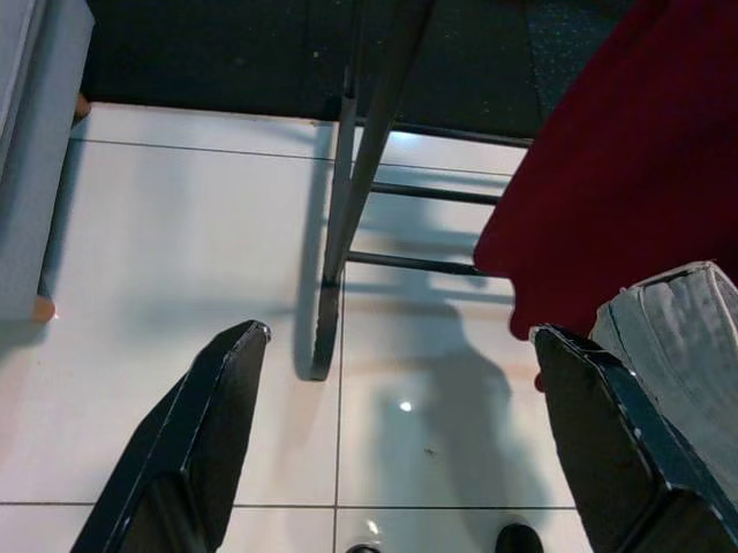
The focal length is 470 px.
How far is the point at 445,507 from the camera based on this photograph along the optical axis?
2.118 ft

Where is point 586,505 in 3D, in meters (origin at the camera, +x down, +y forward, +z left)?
(0.041, 0.081, -0.038)

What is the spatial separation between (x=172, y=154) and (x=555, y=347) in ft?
2.65

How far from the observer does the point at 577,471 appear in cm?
8.6

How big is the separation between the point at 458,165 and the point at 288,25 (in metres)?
0.42

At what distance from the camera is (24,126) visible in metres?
0.54

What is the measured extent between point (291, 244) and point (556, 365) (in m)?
0.68

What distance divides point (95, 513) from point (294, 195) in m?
0.75

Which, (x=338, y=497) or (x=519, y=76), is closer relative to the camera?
(x=338, y=497)

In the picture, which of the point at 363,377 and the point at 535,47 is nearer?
the point at 363,377

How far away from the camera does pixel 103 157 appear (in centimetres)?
77.5

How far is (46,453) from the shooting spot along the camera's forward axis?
0.60m

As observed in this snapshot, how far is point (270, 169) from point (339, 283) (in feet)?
1.00

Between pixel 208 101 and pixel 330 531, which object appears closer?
pixel 330 531

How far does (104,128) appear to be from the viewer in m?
0.79

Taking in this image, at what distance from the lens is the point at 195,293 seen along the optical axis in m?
0.70

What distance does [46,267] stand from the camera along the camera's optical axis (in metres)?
0.69

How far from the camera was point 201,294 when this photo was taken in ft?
2.31

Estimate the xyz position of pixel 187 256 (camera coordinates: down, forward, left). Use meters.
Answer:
(-0.026, 0.726, 0.285)

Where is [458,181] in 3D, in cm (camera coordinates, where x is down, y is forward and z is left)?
(-15.8, 79.8, -15.1)

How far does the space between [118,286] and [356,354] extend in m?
0.37
